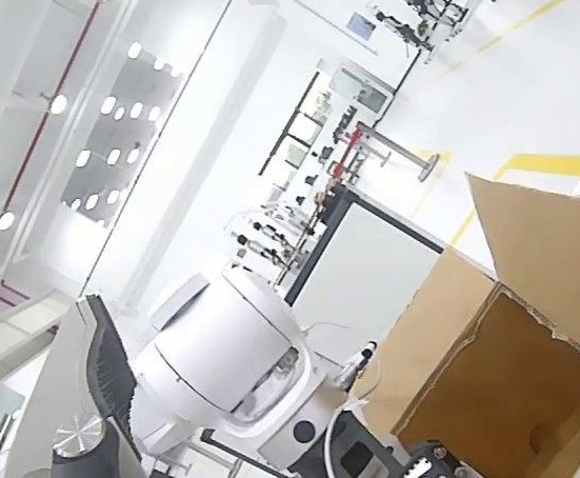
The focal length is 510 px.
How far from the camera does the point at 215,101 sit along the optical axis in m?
5.136

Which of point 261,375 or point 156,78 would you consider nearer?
point 261,375

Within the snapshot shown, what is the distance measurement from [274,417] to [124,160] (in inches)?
212.32

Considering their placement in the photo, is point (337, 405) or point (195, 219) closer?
point (337, 405)

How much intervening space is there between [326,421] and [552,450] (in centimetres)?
25.4

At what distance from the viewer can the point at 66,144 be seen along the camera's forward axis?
5.075m

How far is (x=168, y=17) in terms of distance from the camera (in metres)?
5.024

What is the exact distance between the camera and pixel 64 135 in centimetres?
505.2

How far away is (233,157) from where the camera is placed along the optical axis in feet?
17.336

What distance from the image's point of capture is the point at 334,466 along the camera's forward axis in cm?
30.3

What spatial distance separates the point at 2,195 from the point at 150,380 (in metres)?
5.009

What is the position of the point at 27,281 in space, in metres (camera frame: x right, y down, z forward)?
(-2.686, 0.419, 5.830)

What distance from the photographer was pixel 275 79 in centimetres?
504.0

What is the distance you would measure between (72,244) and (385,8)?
399.0 centimetres

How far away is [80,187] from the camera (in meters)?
5.564

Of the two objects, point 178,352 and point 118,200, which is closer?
point 178,352

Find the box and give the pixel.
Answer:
(556, 356)

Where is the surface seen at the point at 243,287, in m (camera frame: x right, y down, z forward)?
(-0.025, 0.030, 0.348)
